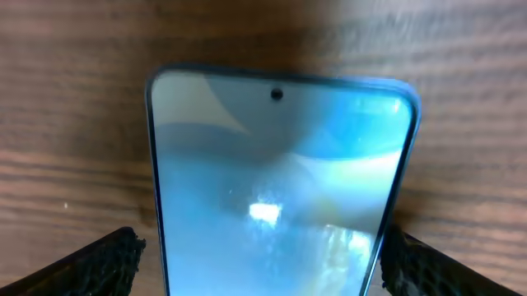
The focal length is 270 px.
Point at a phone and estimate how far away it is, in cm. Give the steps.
Position in the image: (281, 147)
Edges: (154, 179), (399, 183)
Apparent size = sqrt((399 - 154)**2 + (183 - 179)**2) = 245 px
Physical size ~ 8.0 cm
Depth = focal length * physical size / apparent size = 270 * 8.0 / 245 = 8.8 cm
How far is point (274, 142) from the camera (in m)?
0.080
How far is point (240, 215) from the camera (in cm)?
9.1
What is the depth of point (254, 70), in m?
0.080
